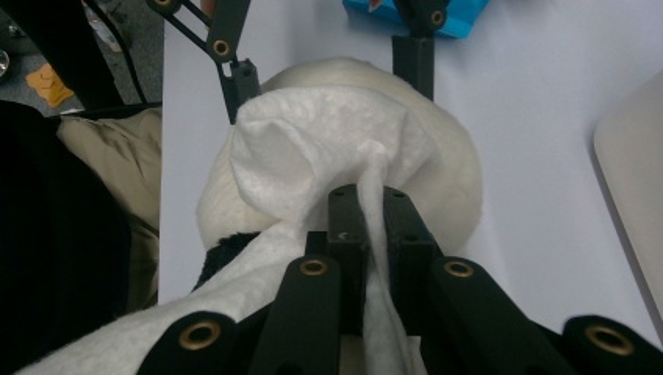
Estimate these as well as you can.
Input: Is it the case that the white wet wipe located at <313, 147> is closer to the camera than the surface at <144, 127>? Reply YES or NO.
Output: YES
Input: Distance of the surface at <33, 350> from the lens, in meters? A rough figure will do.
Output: 0.24 m
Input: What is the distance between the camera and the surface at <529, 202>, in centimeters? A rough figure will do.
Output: 24 cm
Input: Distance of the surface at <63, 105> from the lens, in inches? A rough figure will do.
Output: 40 in
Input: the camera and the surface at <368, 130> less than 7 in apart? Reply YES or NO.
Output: YES
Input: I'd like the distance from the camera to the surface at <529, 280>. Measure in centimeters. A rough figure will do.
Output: 22 cm
